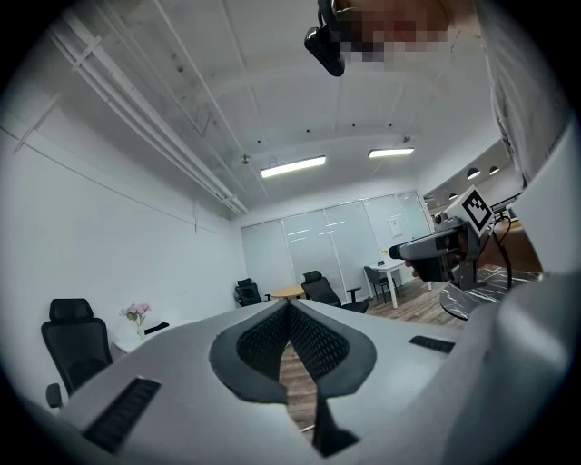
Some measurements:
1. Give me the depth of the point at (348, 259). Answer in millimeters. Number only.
3057
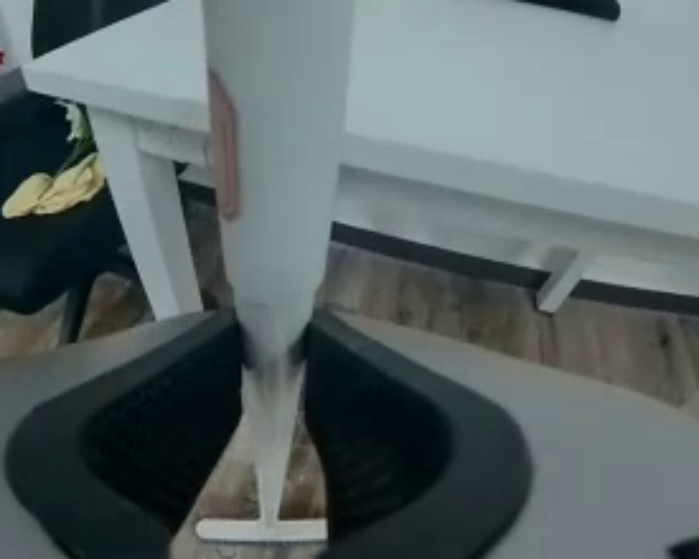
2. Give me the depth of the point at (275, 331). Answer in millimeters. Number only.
108
